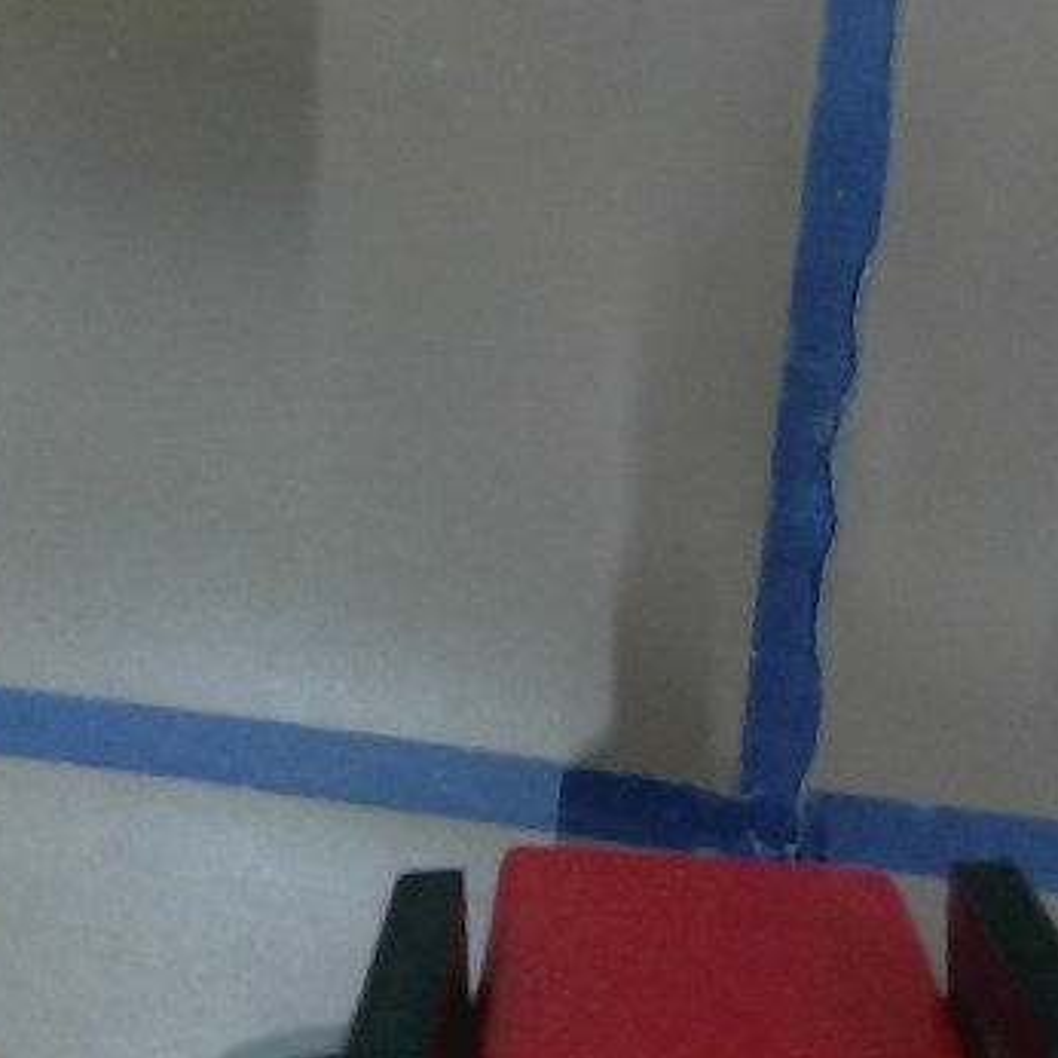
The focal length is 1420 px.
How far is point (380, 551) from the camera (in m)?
0.187
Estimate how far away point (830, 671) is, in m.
0.182
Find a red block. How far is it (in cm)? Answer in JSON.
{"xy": [686, 1010], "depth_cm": 14.3}
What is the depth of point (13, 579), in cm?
19.4
